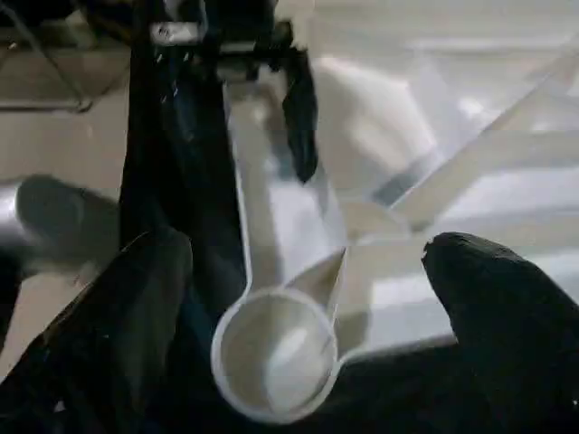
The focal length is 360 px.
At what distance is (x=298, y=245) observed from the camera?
0.218 metres

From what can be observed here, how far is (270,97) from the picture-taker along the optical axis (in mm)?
285

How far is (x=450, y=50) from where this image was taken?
13.36 inches

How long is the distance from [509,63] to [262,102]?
24.9 centimetres

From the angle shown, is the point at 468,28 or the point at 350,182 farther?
the point at 468,28

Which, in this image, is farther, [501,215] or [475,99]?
[475,99]

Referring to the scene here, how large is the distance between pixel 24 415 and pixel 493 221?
0.243 metres

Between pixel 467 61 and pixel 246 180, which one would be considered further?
pixel 467 61

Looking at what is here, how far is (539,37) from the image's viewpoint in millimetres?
369

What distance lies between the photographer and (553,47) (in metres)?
0.363

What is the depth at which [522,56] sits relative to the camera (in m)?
0.348

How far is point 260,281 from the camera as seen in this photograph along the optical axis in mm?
200

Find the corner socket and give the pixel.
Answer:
(276, 361)

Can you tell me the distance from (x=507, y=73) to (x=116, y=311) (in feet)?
1.284

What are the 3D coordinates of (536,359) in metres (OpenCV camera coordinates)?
(0.045, 0.025, 0.064)

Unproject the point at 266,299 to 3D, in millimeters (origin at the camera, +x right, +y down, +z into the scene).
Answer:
(-9, 34, 155)

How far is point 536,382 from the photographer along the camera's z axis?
2.50 inches

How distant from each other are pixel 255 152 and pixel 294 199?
48 mm
